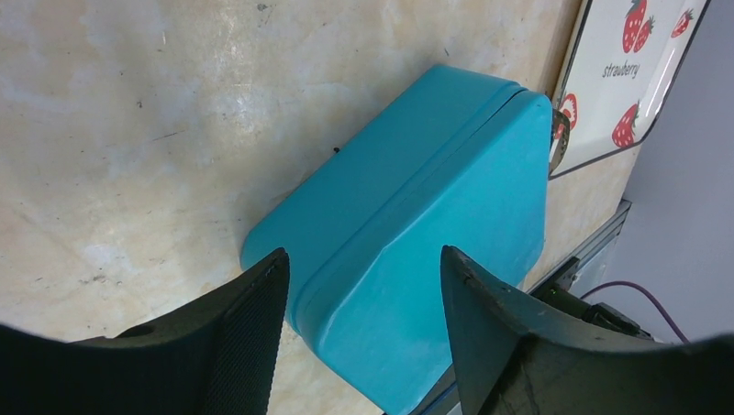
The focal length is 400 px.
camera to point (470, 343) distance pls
approx. 11 centimeters

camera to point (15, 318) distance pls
approx. 15 centimeters

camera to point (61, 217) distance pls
approx. 15 centimeters

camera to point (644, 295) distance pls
approx. 81 centimeters

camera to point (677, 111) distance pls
approx. 65 centimeters

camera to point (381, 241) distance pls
approx. 18 centimeters

